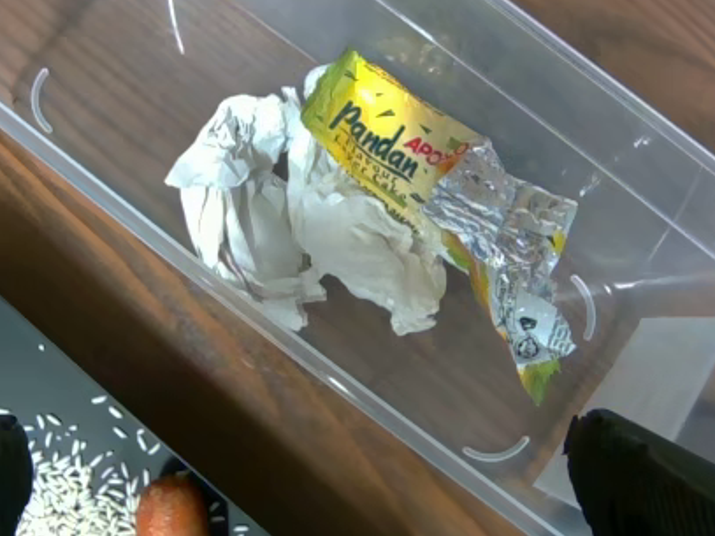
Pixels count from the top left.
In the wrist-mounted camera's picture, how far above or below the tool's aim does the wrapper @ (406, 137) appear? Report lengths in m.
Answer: up 0.006
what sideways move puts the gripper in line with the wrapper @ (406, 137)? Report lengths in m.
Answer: right 0.047
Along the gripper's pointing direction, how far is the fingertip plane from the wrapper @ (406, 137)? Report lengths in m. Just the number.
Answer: 0.164
